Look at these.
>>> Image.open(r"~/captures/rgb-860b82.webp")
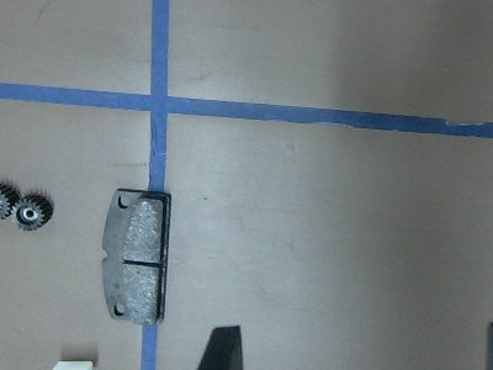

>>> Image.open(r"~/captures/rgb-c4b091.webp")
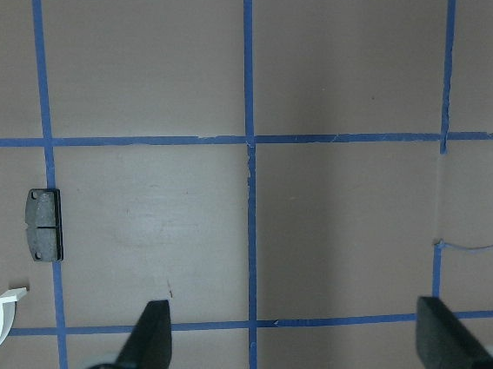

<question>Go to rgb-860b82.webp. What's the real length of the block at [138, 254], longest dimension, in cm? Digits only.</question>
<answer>9.0</answer>
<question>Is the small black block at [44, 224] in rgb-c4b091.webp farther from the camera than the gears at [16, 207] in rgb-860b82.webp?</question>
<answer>yes</answer>
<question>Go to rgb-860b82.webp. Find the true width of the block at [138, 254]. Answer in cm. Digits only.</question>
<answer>4.2</answer>
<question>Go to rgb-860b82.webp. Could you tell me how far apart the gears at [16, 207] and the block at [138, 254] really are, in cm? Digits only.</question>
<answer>8.1</answer>
